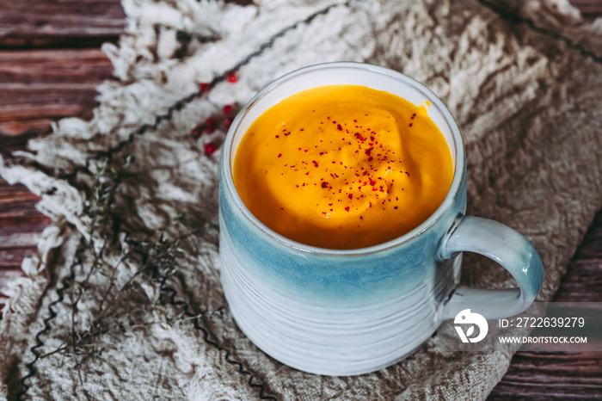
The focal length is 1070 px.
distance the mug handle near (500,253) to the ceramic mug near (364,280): 0.050 m
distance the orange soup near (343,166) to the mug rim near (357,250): 0.043 m
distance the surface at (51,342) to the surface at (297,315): 0.120 m
